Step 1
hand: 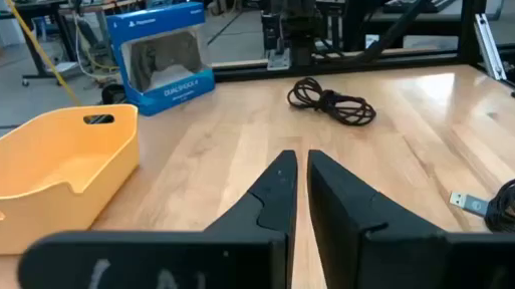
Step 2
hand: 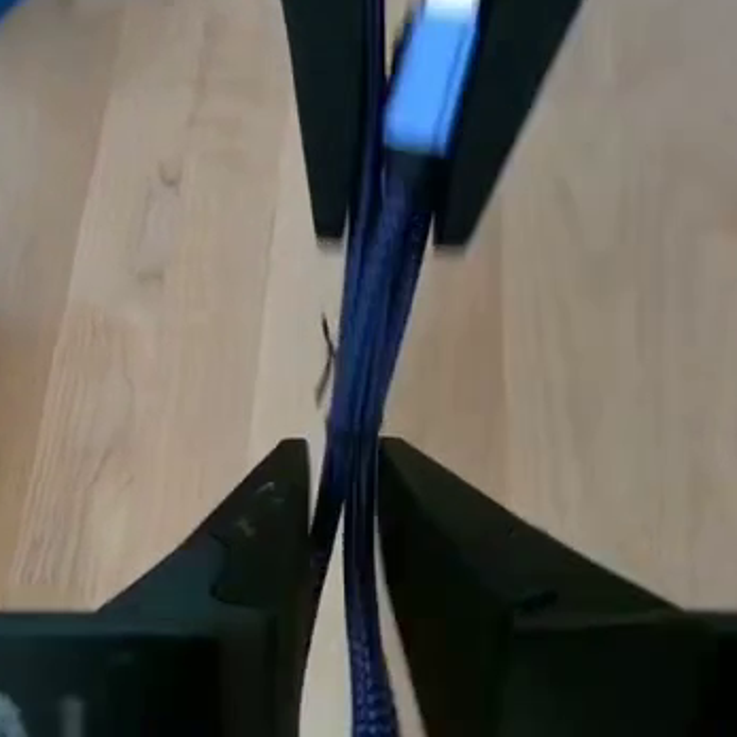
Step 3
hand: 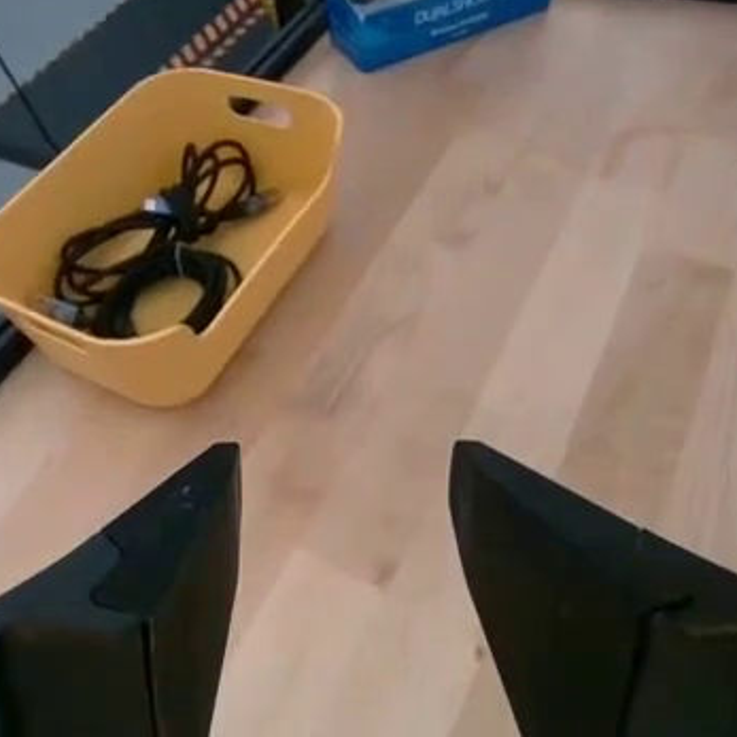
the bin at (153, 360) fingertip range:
23 cm
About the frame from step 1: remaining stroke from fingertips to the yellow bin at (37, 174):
27 cm
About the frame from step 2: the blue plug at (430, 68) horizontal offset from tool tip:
1 cm right
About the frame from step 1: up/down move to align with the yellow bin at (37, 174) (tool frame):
16 cm down
